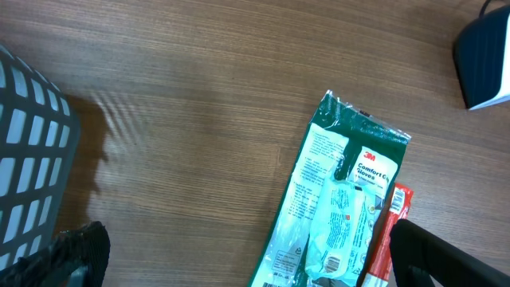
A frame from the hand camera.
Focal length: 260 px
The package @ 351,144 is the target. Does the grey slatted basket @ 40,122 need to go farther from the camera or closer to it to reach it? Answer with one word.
farther
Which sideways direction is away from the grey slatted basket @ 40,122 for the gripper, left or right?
right
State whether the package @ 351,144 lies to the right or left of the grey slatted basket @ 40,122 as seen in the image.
right
